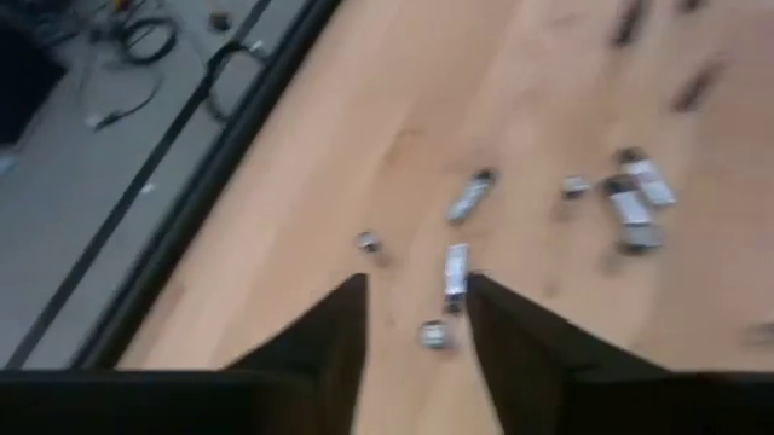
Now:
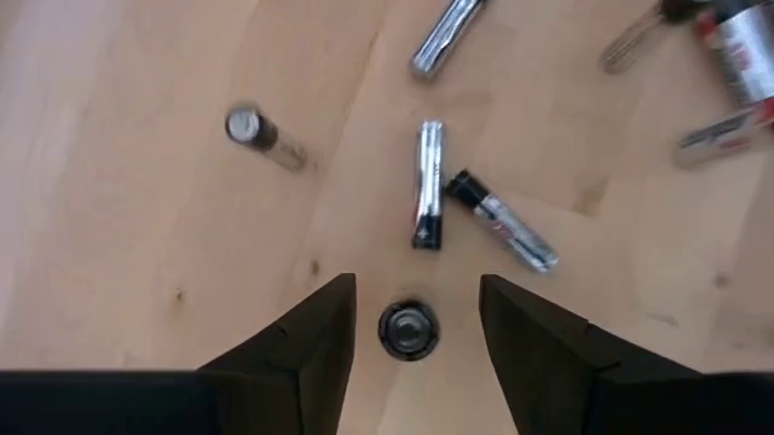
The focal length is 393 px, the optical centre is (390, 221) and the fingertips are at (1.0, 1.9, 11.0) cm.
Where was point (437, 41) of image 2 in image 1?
[461, 204]
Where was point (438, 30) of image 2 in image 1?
[461, 199]
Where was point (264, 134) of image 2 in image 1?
[373, 245]
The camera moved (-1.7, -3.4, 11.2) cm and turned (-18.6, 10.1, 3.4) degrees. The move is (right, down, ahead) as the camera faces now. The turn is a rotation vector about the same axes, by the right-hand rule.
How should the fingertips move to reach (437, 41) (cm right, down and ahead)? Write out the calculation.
Same point in image 1: (461, 204)
Lens distortion: small
Corrected for the turn = (461, 204) rotated by (18.6, -10.1, -3.4) degrees = (388, 68)
Shift in x = 388 − 437 = -49 px
Pixels from centre = 388 − 390 = -2 px
Depth = (focal length × move right − pixels from centre × move ahead) ÷ shift = (393 × (-1.7) − (-2) × 11.2) ÷ (-49) = (-668.1 − (-22.4)) ÷ (-49) = -645.7 ÷ (-49) = 13.2 cm
Right of the camera = (x − centre x) × depth ÷ focal length = (437 − 390) × 13.2 ÷ 393 = 1.6 cm
Down from the camera = (y − centre y) × depth ÷ focal length = (41 − 221) × 13.2 ÷ 393 = -6.0 cm
From the fingertips = (right, down, depth) − fingertips = (1.6, -6.0, 13.2) − (1.0, 1.9, 11.0) = (0.6, -7.9, 2.2) cm
Between the fingers? no
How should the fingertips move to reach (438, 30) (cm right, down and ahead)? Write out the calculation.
Same point in image 1: (461, 199)
Lens distortion: small
Corrected for the turn = (461, 199) rotated by (18.6, -10.1, -3.4) degrees = (388, 63)
Shift in x = 388 − 438 = -50 px
Pixels from centre = 388 − 390 = -2 px
Depth = (focal length × move right − pixels from centre × move ahead) ÷ shift = (393 × (-1.7) − (-2) × 11.2) ÷ (-50) = (-668.1 − (-22.4)) ÷ (-50) = -645.7 ÷ (-50) = 12.9 cm
Right of the camera = (x − centre x) × depth ÷ focal length = (438 − 390) × 12.9 ÷ 393 = 1.6 cm
Down from the camera = (y − centre y) × depth ÷ focal length = (30 − 221) × 12.9 ÷ 393 = -6.3 cm
From the fingertips = (right, down, depth) − fingertips = (1.6, -6.3, 12.9) − (1.0, 1.9, 11.0) = (0.6, -8.2, 1.9) cm
Between the fingers? no
